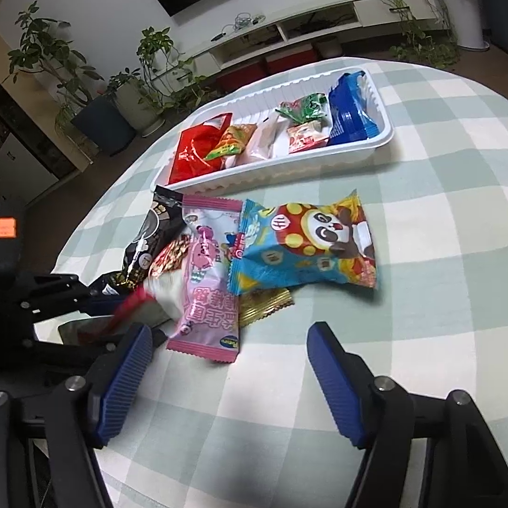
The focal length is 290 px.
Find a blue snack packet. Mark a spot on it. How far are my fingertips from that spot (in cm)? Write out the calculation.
Where the fingertips would meet: at (230, 331), depth ≈ 12.9 cm
Blue snack packet: at (293, 243), depth ≈ 15.3 cm
Ahead = object depth − fingertip depth = 15.3 − 12.9 = 2.4 cm
Right of the fingertips ≈ 3.4 cm
Down from the fingertips ≈ -4.1 cm
Distance = √(ahead² + right² + down²) = √(2.4² + 3.4² + (-4.1)²) = 5.8 cm
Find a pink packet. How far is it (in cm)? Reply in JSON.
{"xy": [207, 330], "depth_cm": 16.0}
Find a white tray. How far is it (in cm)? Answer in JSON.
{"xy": [254, 106], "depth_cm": 37.0}
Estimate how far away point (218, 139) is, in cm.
32.5
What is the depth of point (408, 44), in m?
1.047
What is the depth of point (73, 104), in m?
2.072
